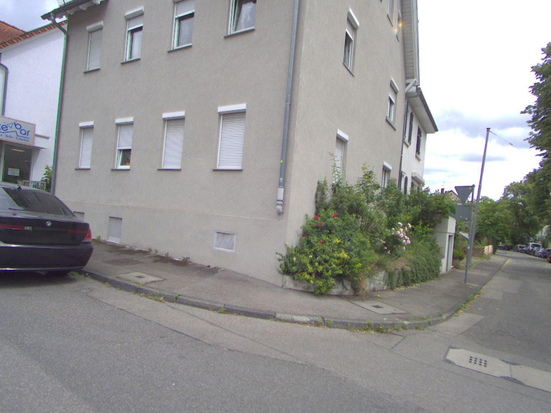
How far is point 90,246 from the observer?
231 inches

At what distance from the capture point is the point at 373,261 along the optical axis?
7994 mm

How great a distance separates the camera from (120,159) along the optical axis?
9.96 m

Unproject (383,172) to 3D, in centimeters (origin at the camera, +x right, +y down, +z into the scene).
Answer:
(408, -124, 1275)

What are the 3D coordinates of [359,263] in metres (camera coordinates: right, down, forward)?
(1.69, 1.10, 6.79)

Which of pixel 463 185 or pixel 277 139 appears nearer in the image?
pixel 277 139

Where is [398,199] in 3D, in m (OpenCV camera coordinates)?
(3.77, -0.21, 10.31)

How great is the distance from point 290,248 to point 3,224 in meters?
4.53

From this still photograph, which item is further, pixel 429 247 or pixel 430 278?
pixel 429 247

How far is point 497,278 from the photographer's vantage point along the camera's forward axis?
16.4m

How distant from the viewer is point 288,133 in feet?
22.0

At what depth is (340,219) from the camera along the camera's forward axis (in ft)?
24.1

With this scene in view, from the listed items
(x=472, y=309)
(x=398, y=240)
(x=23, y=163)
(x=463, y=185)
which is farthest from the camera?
(x=23, y=163)

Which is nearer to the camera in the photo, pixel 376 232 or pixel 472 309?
pixel 472 309

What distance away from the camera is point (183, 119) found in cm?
861

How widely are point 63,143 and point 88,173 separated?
1.94 metres

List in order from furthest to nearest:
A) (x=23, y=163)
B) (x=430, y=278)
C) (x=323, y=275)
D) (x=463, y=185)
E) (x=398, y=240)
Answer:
(x=23, y=163) → (x=463, y=185) → (x=430, y=278) → (x=398, y=240) → (x=323, y=275)

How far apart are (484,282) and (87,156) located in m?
15.4

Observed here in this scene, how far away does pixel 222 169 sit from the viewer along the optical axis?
7.65 metres

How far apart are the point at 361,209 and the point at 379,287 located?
6.55 ft

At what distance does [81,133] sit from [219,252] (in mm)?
6809

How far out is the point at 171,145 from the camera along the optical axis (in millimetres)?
8782

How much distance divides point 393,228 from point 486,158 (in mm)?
15706
